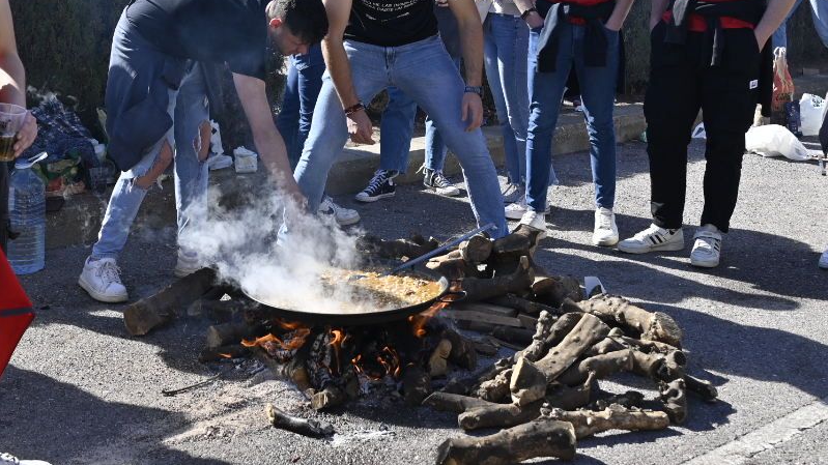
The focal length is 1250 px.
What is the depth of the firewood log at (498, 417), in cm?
403.9
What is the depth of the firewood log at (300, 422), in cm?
413.7
